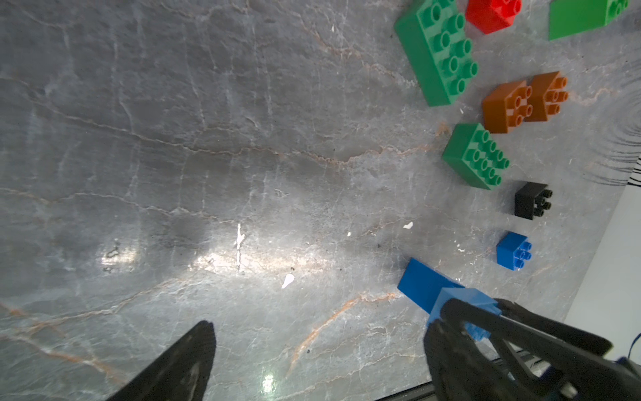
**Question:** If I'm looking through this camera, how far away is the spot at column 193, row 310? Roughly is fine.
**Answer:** 13 centimetres.

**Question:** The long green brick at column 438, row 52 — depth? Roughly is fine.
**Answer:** 14 centimetres.

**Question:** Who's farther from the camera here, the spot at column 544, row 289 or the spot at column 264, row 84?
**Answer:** The spot at column 544, row 289.

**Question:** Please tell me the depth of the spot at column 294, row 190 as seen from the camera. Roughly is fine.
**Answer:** 14 centimetres.

